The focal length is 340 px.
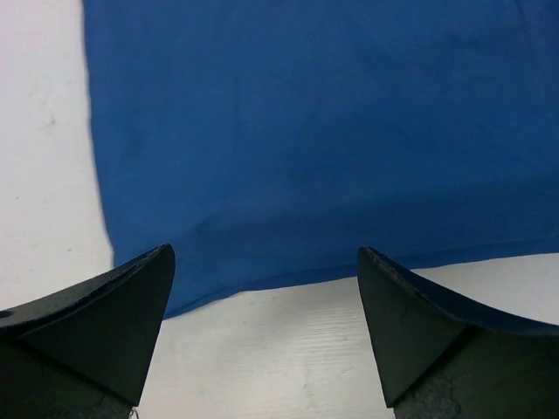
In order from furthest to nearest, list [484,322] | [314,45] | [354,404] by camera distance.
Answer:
[354,404]
[314,45]
[484,322]

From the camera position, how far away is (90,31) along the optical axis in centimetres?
30.9

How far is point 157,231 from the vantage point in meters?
0.28

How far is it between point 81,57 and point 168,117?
18.0cm

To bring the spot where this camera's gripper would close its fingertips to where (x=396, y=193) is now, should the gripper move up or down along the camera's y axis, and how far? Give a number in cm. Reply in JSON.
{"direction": "up", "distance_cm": 3.3}

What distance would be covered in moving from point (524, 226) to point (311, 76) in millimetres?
206

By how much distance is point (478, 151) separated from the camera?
0.25m

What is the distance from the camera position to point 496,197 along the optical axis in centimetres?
25.5

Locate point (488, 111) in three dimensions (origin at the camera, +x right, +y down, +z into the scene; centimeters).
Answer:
(15.3, -7.4, 24.7)

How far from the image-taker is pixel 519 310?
0.30m

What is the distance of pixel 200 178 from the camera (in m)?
0.28

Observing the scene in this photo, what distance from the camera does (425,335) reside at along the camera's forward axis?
8.2 centimetres

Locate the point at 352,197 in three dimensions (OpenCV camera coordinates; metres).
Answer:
(0.058, -0.012, 0.267)

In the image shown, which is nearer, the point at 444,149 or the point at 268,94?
the point at 444,149

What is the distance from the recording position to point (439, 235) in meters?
0.28

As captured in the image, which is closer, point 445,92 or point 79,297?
point 79,297

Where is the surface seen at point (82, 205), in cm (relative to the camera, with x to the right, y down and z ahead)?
(-21.2, -0.9, 37.1)

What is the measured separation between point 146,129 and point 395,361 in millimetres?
264

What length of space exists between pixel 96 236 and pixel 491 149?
14.81 inches

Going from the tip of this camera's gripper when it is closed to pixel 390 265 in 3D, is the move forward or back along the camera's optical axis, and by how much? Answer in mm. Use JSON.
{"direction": "back", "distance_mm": 34}

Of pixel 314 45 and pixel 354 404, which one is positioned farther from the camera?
pixel 354 404

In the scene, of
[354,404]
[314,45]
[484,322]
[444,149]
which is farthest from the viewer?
[354,404]

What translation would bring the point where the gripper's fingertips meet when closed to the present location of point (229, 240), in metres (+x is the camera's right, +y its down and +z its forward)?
(-0.036, 0.006, 0.140)

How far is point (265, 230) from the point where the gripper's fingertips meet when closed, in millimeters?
135

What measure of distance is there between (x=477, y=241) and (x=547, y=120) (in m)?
0.10

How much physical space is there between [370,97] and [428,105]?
0.144 feet

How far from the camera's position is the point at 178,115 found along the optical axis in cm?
29.0
